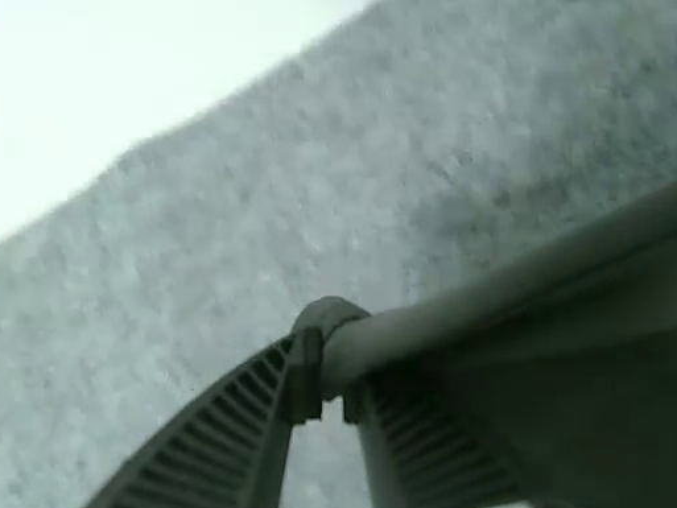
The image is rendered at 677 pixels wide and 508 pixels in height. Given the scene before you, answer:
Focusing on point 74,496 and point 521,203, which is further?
point 74,496

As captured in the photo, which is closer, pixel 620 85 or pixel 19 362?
pixel 620 85

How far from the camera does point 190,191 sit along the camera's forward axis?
0.267 meters

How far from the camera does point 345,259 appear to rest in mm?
226

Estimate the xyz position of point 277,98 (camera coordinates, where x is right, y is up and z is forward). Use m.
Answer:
(-0.026, 0.068, 0.260)

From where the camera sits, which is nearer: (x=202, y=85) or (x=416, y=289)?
(x=416, y=289)

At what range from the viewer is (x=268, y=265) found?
0.787ft

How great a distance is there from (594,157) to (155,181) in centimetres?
18.9

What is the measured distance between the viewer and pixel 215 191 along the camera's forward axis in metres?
0.261

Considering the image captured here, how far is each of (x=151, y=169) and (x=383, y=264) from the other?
0.129m

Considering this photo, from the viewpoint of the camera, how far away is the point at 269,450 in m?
0.100

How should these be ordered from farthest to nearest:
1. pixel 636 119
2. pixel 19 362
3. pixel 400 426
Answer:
1. pixel 19 362
2. pixel 636 119
3. pixel 400 426

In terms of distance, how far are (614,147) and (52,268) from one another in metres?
0.253

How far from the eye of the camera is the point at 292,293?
0.232 meters

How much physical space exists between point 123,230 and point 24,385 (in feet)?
0.274

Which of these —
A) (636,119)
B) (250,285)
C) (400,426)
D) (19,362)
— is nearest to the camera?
(400,426)

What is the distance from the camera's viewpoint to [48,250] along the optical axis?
0.297 meters

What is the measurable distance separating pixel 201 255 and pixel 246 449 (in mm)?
167

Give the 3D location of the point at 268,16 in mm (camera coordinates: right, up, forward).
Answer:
(-30, 102, 256)

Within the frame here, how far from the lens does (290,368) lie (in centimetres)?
11.8

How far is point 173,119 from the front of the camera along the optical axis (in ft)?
0.921

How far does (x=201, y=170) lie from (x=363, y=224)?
0.086 meters

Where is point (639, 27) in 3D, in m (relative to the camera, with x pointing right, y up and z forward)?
(0.104, 0.079, 0.202)
